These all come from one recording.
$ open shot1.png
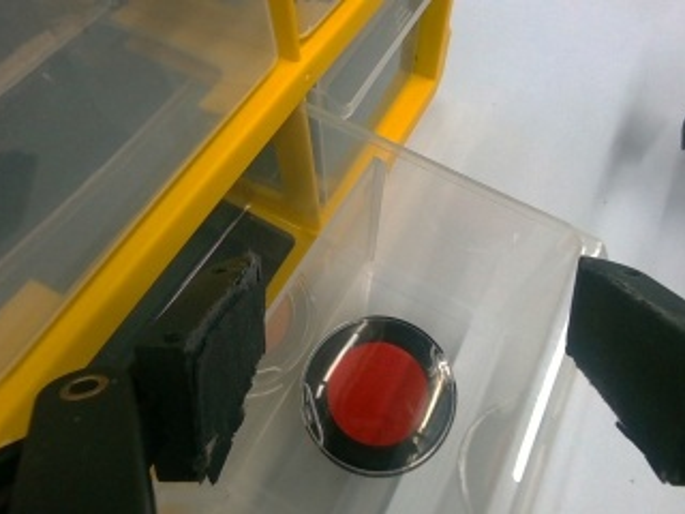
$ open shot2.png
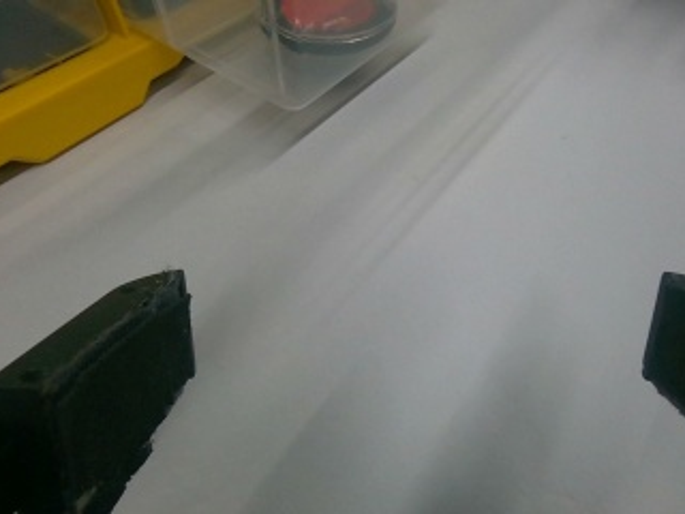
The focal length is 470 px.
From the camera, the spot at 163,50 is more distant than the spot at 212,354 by 67 millimetres.
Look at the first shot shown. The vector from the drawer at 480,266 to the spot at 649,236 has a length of 102 millimetres.
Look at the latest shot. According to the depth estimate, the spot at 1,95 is 185 millimetres from the camera.
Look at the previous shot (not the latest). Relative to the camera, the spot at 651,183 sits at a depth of 268 millimetres.
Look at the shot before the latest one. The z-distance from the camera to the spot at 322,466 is 201 millimetres.
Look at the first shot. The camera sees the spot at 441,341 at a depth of 227 millimetres.
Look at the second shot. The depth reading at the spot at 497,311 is 151 millimetres.
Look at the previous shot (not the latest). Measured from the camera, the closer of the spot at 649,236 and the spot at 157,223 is the spot at 157,223.
